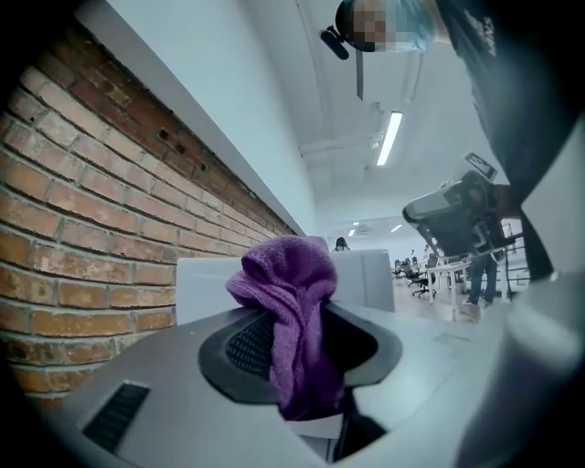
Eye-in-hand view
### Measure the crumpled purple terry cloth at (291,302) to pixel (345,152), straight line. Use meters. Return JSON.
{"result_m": 2.880}

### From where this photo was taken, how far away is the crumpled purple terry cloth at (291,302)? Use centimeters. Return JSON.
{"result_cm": 8.2}

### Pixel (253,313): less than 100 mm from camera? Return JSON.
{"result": true}

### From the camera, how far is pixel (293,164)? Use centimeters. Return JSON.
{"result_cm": 151.9}

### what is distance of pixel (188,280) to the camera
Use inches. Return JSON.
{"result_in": 6.7}

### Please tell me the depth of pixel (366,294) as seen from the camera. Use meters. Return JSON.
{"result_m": 0.108}

